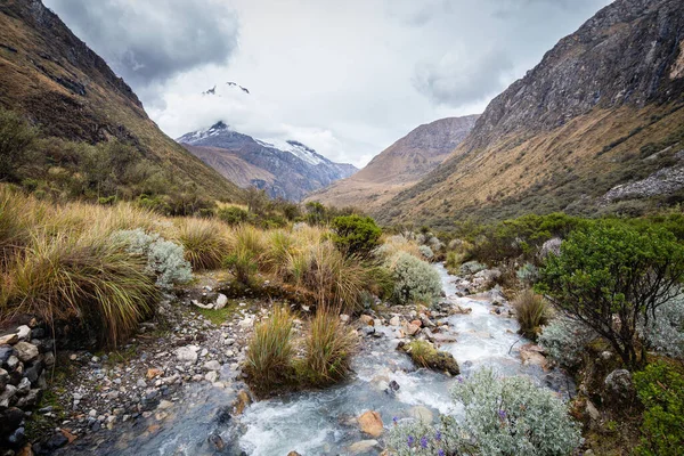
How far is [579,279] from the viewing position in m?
3.21

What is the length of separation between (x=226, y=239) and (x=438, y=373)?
577 cm

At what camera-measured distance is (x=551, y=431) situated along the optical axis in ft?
7.14

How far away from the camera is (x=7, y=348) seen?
2668 millimetres

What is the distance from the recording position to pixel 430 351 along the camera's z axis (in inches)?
190

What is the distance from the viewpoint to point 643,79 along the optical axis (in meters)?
68.8

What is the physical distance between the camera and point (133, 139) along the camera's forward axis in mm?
55562

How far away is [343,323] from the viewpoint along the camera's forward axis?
5.27 metres

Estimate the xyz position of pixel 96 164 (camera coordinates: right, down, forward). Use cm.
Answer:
(-1640, -422, 1906)

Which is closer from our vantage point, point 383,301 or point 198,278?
point 198,278

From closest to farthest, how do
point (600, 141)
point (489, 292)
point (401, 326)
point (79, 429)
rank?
point (79, 429), point (401, 326), point (489, 292), point (600, 141)

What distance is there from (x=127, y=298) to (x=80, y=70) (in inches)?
4236

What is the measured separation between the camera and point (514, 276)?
991cm

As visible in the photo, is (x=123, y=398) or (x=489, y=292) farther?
(x=489, y=292)

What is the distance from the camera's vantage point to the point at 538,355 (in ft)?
16.4

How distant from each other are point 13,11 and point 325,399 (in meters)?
115

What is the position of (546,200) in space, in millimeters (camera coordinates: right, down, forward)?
(37503, -5119, 52344)

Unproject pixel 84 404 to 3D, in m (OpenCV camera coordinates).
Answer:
(-2.73, 1.87, 3.03)

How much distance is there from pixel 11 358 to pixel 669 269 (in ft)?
22.1

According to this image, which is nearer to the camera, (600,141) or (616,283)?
(616,283)

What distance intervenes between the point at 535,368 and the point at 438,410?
2.08 m

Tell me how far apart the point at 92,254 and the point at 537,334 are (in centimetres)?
749

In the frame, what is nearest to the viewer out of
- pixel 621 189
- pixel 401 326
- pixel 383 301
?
pixel 401 326
